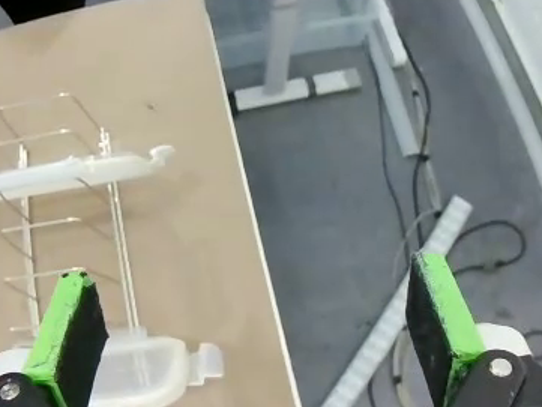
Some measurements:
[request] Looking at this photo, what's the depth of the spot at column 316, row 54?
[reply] around 1.60 metres
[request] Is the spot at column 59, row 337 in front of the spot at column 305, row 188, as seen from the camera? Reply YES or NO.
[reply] YES
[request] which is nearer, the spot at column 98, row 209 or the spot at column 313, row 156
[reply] the spot at column 98, row 209
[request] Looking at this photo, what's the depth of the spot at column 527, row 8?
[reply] around 1.33 metres
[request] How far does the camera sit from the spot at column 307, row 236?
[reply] around 1.40 metres
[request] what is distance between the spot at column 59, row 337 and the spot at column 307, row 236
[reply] around 1.30 metres
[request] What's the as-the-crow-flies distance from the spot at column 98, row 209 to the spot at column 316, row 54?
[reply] around 1.22 metres
